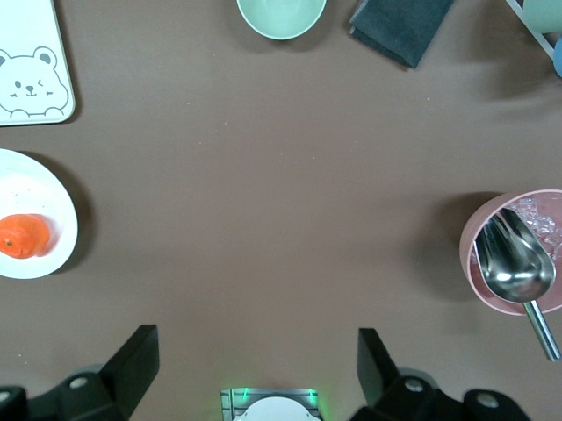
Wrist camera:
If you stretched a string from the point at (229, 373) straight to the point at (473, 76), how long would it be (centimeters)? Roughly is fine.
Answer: roughly 68 cm
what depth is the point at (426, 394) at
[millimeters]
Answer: roughly 100 mm
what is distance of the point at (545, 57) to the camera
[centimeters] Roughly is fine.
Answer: roughly 50 cm
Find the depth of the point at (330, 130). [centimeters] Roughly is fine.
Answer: roughly 54 cm
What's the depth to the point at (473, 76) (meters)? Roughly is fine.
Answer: roughly 0.51 m
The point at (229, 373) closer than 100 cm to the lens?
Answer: yes
